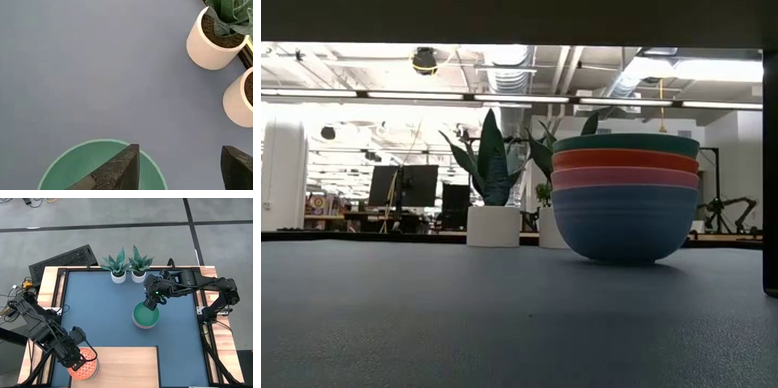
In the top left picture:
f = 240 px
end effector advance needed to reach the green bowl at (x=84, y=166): 17.6 cm.
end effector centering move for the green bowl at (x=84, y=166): Left: 11.0 cm, down: 12.1 cm.
